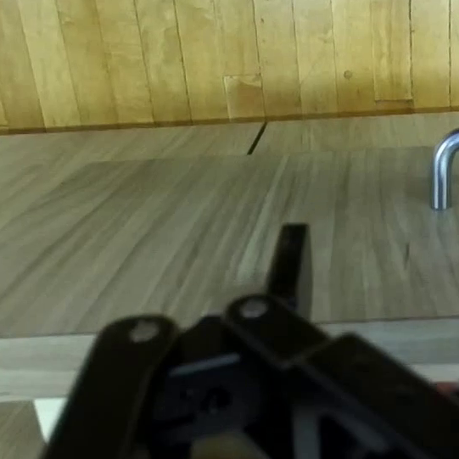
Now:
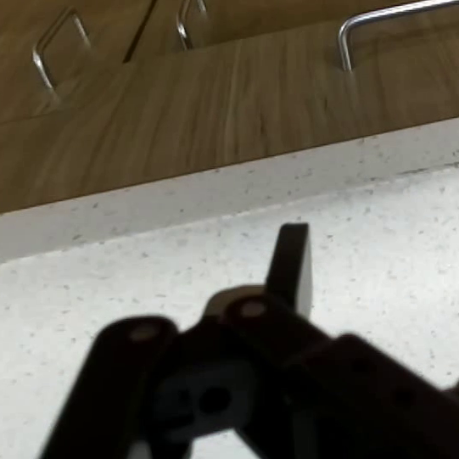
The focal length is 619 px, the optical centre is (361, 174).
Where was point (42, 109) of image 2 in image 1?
hidden
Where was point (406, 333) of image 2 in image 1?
out of view
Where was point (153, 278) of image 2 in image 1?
out of view
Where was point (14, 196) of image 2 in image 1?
out of view
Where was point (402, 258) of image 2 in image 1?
out of view
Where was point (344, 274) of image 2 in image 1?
out of view
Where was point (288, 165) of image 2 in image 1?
out of view
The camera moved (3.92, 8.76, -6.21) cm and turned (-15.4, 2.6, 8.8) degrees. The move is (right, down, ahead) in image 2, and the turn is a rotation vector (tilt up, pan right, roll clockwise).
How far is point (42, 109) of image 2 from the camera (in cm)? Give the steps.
In image 1: hidden, so can't triangulate
Estimated depth ≈ 42.2 cm
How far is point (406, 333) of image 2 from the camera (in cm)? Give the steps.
In image 1: out of view, so can't triangulate
Estimated depth ≈ 29.8 cm
